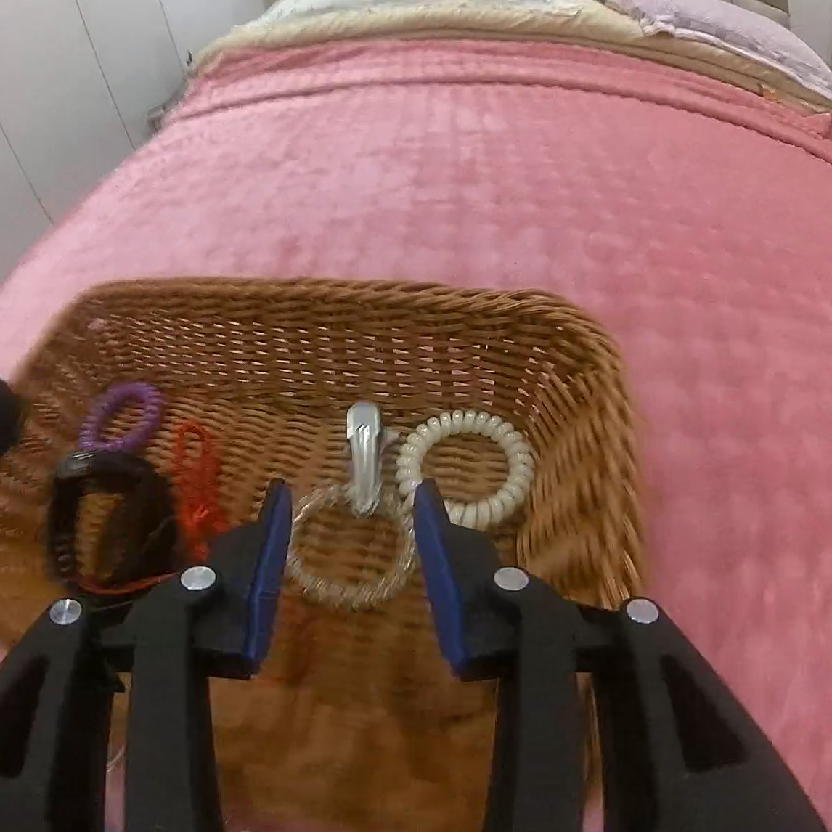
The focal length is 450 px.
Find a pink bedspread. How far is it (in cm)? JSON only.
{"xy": [502, 169], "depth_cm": 36.1}
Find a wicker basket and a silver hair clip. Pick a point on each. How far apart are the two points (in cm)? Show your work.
Wicker basket: pixel (575, 350), depth ≈ 15.3 cm
Silver hair clip: pixel (364, 455), depth ≈ 17.6 cm
Offset in the image plane ≈ 8.8 cm
Depth offset = 17.6 − 15.3 = 2.3 cm
Straight-line distance = √(offset in the image plane² + depth offset²) = √(8.8² + 2.3²) = 9.1 cm
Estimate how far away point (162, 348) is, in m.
0.230
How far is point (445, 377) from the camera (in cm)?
18.8
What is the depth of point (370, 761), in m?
0.107
